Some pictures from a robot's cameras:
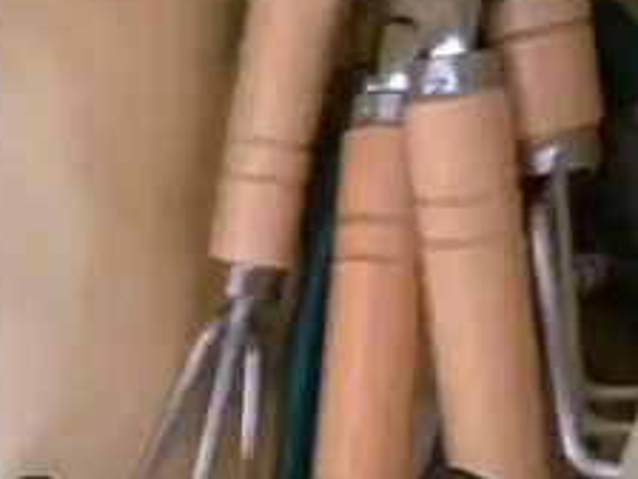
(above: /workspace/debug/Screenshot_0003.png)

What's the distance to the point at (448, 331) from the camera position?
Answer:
About 0.162 m from the camera.
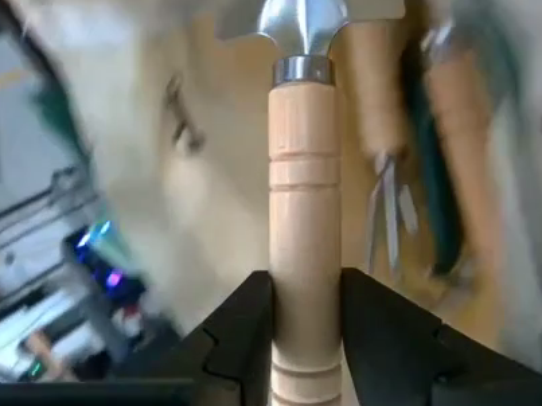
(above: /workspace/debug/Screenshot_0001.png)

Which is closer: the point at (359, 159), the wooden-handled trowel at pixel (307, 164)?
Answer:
The wooden-handled trowel at pixel (307, 164) sits closer.
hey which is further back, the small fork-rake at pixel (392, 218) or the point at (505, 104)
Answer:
The small fork-rake at pixel (392, 218), I'd say.
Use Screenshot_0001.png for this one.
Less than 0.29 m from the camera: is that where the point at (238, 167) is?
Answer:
yes
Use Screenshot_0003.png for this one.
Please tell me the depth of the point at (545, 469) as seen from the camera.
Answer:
Roughly 0.165 m.
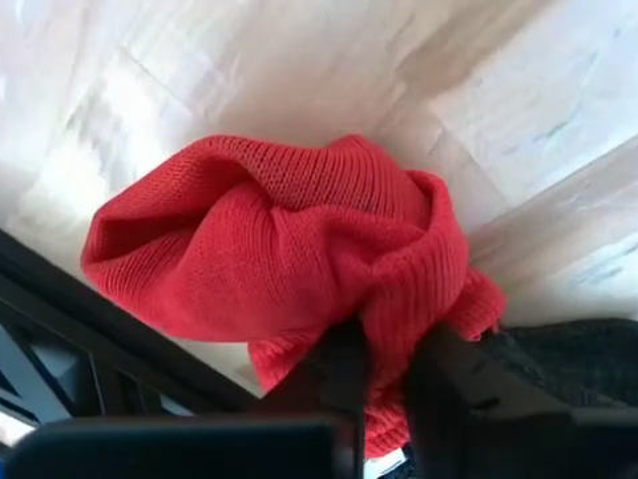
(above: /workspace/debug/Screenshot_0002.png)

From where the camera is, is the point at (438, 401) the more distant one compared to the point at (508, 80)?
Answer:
no
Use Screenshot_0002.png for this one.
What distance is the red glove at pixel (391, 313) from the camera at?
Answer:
The depth is 0.082 m.
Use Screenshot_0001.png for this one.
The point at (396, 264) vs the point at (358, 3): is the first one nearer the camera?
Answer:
no
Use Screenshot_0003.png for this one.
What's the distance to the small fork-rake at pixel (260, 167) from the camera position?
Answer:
Estimated at 0.176 m.
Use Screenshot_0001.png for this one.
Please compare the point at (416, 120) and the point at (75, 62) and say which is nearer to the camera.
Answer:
the point at (75, 62)
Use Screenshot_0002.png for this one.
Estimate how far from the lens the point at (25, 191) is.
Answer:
Estimated at 0.127 m.
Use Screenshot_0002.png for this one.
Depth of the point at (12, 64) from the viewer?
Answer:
It's 0.105 m away.
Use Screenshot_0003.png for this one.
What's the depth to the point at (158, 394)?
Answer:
Approximately 0.176 m.
